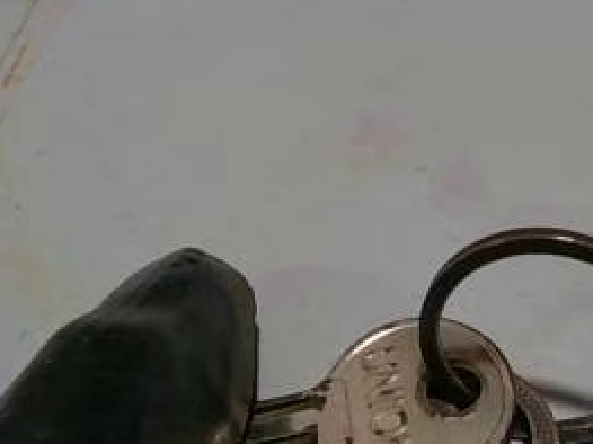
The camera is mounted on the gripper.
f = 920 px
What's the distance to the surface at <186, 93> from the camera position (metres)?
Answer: 0.134
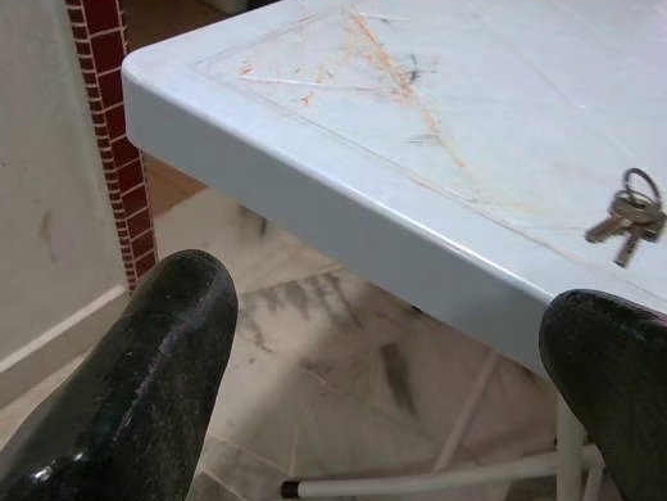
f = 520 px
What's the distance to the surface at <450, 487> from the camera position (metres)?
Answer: 0.712
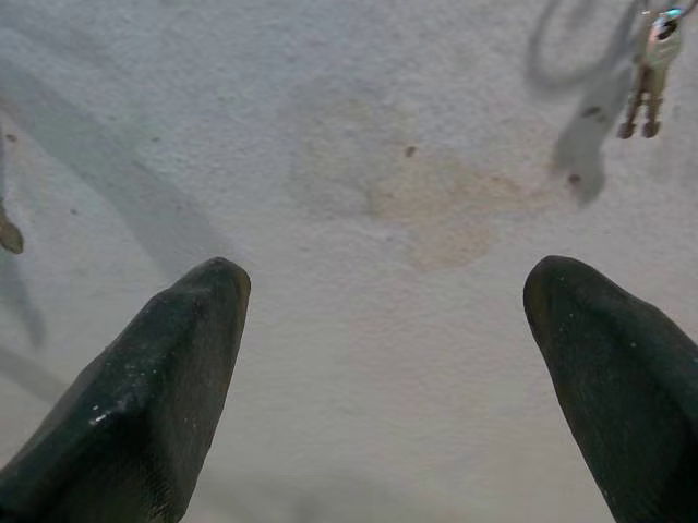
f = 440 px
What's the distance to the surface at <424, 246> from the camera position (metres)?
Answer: 0.182
